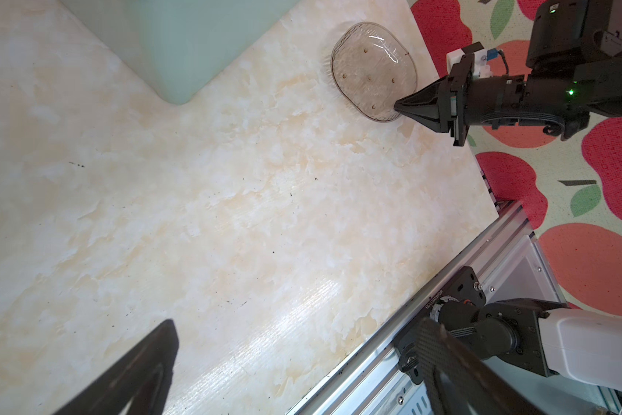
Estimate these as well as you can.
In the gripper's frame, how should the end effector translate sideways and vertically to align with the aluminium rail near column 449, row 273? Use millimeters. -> It's 263 mm to the right and 222 mm down.
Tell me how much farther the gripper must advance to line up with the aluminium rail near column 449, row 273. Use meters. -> 0.254 m forward.
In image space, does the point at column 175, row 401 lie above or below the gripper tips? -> The point at column 175, row 401 appears below the gripper tips in the photo.
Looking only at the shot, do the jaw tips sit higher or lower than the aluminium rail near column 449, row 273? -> In the shot, the jaw tips appear lower than the aluminium rail near column 449, row 273.
